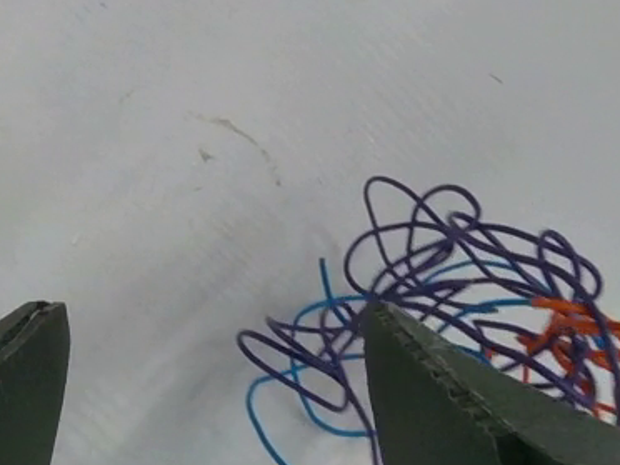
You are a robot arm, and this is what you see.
**How far away does the spot at pixel column 545, row 452 sit from the point where this was shot? Tell me briefly.**
It's 77 mm away.

**How much distance lies between the spot at pixel column 9, row 132 and the spot at pixel column 542, row 462, point to point? Tell me briefly.**
Best guess: 221 mm.

**the camera and the spot at pixel column 9, row 132 less than 100 mm apart? (Y/N)**
N.

**depth from camera for the spot at pixel column 149, row 270
Tell me briefly.**
Somewhere near 252 mm.

